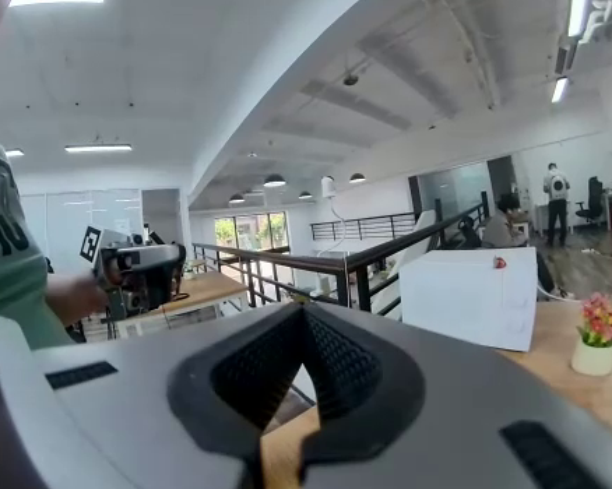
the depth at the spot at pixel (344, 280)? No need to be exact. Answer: 41 in
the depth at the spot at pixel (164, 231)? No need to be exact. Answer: 233 in
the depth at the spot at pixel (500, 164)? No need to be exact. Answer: 184 in
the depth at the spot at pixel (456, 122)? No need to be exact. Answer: 177 in
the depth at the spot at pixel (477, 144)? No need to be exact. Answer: 171 in
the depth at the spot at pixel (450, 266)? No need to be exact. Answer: 25 in
